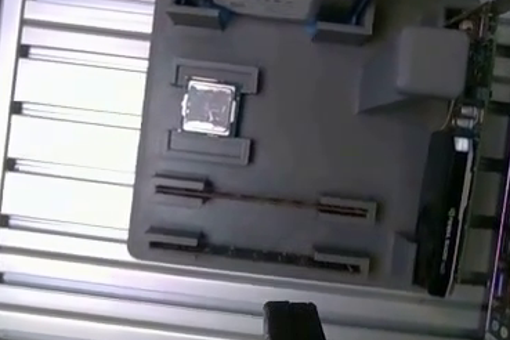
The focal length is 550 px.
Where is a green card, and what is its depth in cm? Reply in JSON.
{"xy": [448, 214], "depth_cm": 29.5}
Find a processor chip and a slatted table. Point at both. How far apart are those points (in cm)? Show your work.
Processor chip: pixel (212, 107), depth ≈ 35.5 cm
Slatted table: pixel (73, 131), depth ≈ 37.4 cm
Difference in the image plane ≈ 9.7 cm
Depth difference = 37.4 - 35.5 = 1.9 cm
Distance = √(difference in the image plane² + depth difference²) = √(9.7² + 1.9²) = 9.9 cm
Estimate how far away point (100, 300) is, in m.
0.38
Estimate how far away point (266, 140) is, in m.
0.37
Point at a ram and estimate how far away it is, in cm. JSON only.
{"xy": [259, 199], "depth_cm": 36.5}
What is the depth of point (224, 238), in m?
0.37
